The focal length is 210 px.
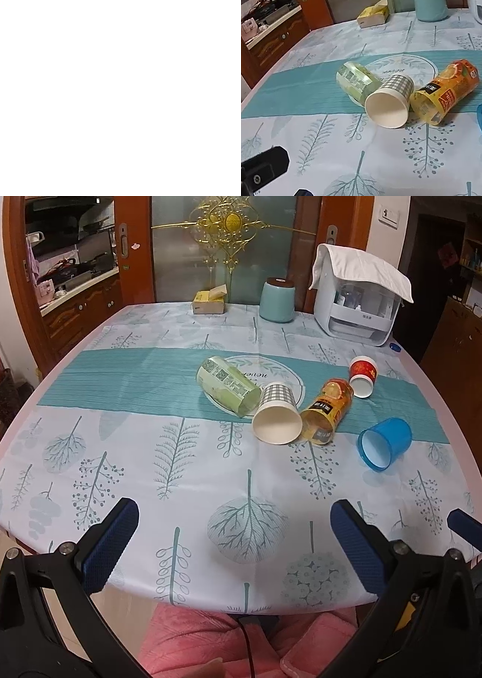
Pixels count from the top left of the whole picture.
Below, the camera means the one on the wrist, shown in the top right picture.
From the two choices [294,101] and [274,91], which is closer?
[294,101]

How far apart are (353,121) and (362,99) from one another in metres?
0.049

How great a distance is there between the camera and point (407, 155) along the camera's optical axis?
0.316m

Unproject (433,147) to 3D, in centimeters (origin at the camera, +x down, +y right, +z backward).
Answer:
(7.6, 11.3, -31.3)

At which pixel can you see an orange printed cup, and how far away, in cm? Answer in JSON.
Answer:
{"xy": [446, 92], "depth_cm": 32.2}

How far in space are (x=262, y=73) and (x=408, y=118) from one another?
1.557 metres

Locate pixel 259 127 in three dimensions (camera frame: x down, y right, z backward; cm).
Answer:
(7.0, -28.3, -53.3)

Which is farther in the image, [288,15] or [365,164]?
[288,15]

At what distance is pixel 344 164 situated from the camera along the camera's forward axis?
345 millimetres

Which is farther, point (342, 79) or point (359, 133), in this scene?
point (342, 79)

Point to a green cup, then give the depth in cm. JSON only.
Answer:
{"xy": [356, 82], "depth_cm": 42.1}

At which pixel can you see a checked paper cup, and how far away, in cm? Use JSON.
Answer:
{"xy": [390, 100], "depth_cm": 34.4}

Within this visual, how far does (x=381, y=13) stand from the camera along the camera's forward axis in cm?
78.3

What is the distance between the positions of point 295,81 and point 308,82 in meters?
0.068

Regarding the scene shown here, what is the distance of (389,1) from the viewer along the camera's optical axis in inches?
35.77

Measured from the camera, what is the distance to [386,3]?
82.8cm

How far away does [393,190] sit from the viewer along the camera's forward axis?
0.279 meters

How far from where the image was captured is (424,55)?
1.757 feet

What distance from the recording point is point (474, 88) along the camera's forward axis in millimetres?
382

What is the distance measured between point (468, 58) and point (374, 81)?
248 mm
